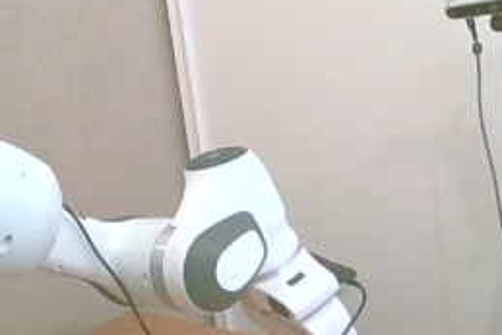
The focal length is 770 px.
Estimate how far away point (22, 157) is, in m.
0.574
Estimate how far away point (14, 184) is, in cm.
55.6
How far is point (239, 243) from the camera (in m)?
0.736
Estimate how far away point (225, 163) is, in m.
0.759
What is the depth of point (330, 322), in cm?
79.3
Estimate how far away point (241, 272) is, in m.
0.740
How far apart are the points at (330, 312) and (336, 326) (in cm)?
1.5
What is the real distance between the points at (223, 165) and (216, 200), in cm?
3.7
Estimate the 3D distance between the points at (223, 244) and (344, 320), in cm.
16.6
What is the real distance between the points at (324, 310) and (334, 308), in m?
0.011
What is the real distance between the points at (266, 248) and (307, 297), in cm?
6.8
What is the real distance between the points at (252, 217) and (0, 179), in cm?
27.6
